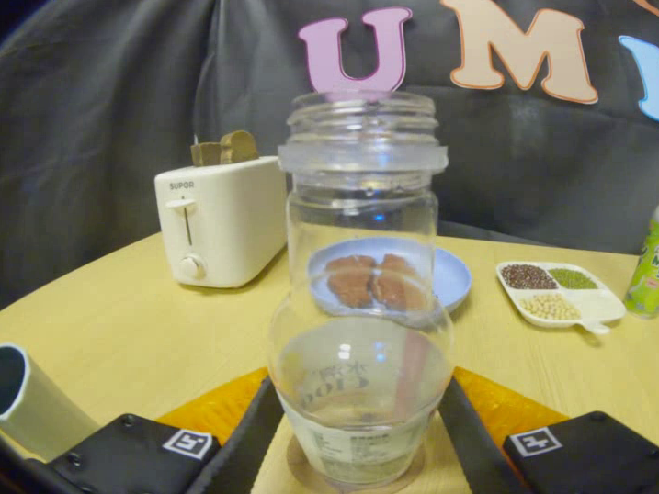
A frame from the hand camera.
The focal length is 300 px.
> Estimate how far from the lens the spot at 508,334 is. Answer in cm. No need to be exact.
Estimated at 23 cm.
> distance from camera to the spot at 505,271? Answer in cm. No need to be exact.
Somewhere near 34 cm.
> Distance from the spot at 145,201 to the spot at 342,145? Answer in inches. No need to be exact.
approx 34 in
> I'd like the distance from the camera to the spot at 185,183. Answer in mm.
Estimated at 324 mm.
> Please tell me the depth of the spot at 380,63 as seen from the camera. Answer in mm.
Depth: 575 mm.
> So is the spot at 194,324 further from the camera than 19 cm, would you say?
yes
